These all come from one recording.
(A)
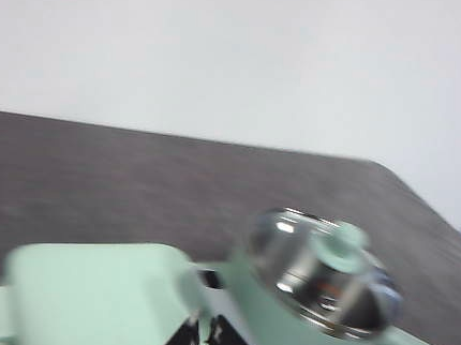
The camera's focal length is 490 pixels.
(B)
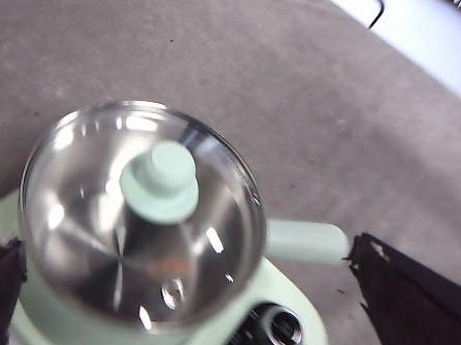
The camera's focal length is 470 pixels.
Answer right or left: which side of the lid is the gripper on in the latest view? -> Right.
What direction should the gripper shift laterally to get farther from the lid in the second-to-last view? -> Left.
